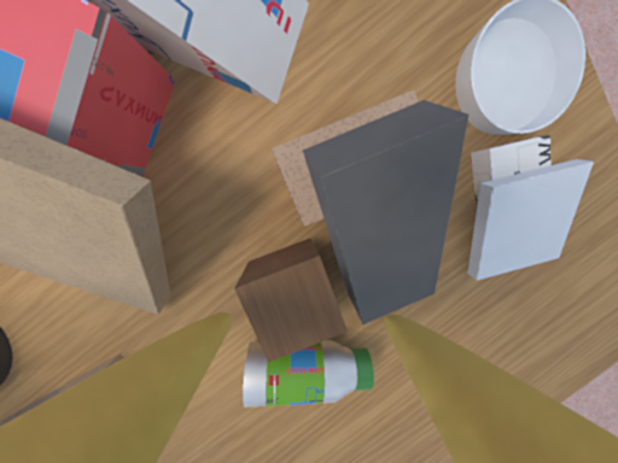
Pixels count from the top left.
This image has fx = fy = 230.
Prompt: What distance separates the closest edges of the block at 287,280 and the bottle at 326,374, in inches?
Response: 0.5

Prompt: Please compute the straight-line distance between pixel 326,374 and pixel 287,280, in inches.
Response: 3.3

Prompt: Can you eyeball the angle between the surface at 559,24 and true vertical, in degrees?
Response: 9

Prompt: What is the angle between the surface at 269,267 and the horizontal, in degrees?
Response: 90

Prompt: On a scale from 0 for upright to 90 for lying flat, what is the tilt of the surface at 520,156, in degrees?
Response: 90

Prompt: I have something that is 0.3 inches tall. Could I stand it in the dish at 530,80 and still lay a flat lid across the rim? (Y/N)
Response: Y

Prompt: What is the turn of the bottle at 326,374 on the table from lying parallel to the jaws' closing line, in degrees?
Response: 2

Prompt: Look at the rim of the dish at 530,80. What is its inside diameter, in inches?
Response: 3.3

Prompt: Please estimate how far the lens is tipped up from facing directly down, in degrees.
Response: 12

